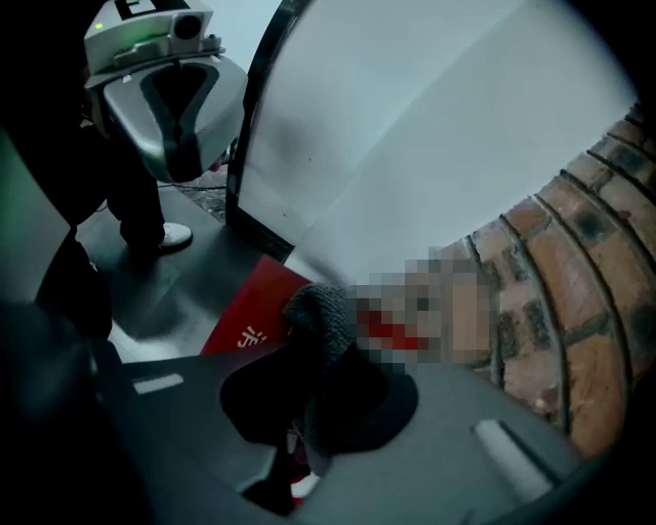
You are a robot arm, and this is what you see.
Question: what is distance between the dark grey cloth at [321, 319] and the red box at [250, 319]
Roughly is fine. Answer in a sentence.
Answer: The dark grey cloth at [321, 319] and the red box at [250, 319] are 5 centimetres apart.

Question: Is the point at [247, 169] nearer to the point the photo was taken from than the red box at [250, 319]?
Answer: No

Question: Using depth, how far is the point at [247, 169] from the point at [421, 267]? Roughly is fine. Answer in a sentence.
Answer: Measured point to point, the point at [247, 169] and the point at [421, 267] are 55 centimetres apart.

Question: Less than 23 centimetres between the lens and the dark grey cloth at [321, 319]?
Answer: Yes

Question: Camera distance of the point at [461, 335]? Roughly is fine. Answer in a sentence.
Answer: The point at [461, 335] appears at a camera distance of 13 centimetres.

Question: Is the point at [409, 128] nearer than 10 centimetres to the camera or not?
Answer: No

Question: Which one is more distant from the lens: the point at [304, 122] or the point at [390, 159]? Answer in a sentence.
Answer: From the camera's viewpoint, the farther of the point at [304, 122] and the point at [390, 159] is the point at [304, 122].

